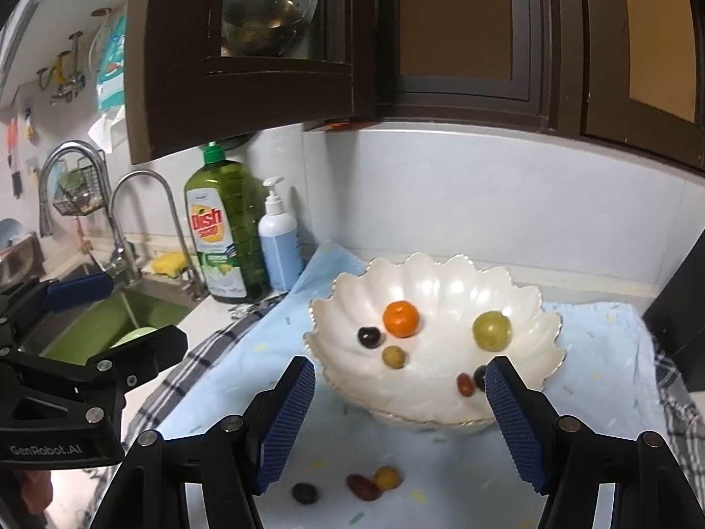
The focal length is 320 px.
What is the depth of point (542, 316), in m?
0.347
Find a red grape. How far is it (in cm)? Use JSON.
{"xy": [364, 486], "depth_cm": 21.9}
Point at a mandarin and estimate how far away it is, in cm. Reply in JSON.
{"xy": [401, 318], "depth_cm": 38.1}
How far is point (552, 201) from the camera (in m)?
0.393
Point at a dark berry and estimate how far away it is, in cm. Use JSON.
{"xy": [305, 493], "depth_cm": 21.1}
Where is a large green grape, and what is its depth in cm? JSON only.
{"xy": [491, 330], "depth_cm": 35.2}
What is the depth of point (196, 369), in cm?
33.2
